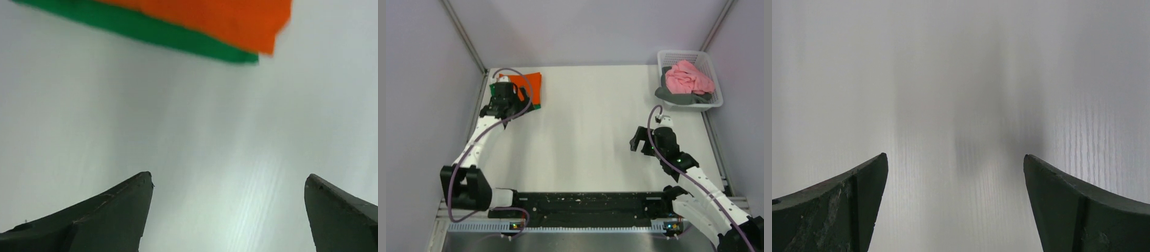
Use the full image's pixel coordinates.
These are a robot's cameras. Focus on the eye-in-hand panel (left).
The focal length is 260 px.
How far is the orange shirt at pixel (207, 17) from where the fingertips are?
Approximately 0.198 metres.
